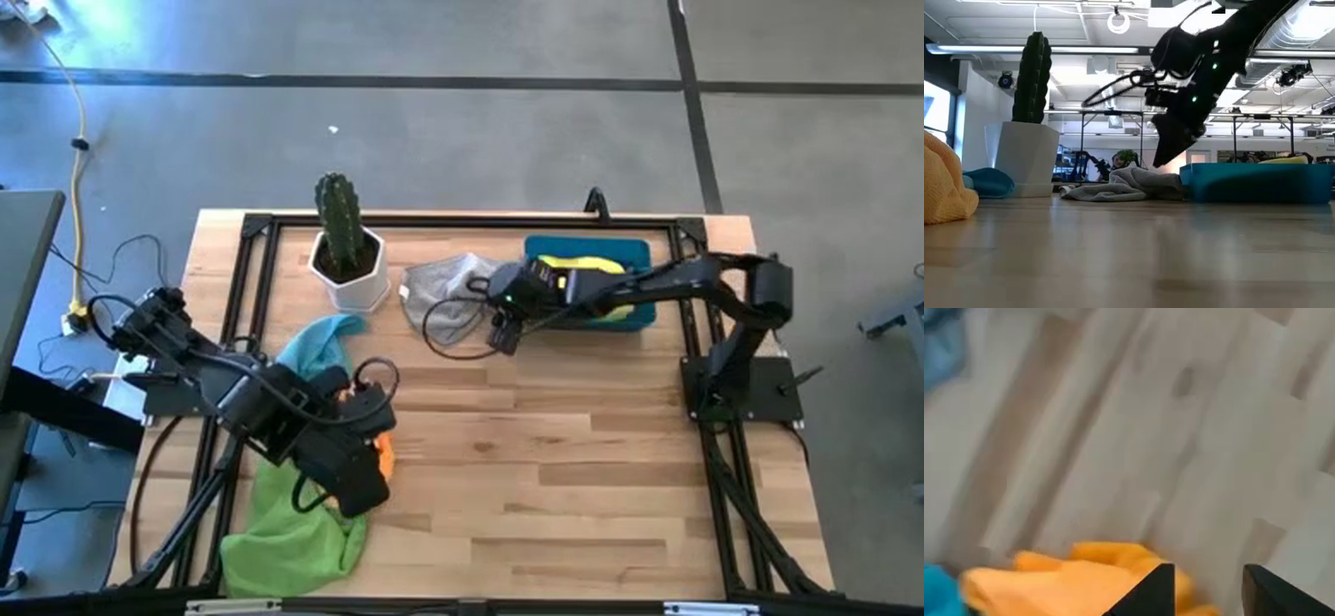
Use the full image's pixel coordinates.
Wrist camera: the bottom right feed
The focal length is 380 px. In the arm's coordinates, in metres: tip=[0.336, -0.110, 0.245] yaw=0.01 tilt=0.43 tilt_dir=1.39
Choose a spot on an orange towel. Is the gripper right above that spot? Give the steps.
Orange towel: pixel (1077, 590)
Going straight down, the gripper lands at: (1168, 556)
Gap right in the image ≈ -0.075 m
Gap up in the image ≈ -0.025 m
Image right, in the arm's axes = (cos(yaw), sin(yaw)) = (cos(0.01), sin(0.01)) = (1.000, 0.010)
Image up, in the arm's axes = (-sin(yaw), cos(yaw)) = (-0.010, 1.000)
Move = gap right · image right + gap up · image up = -0.075 · (1.000, 0.010) + (-0.025) · (-0.010, 1.000) = (-0.075, -0.026) m
New position = tip + move = (0.336, -0.110) + (-0.075, -0.026) = (0.261, -0.136) m
Distance to move = √((-0.075)² + (-0.026)²) = 0.079 m
Lined up (within 0.02 m)? 0.079 ≥ 0.02, so no
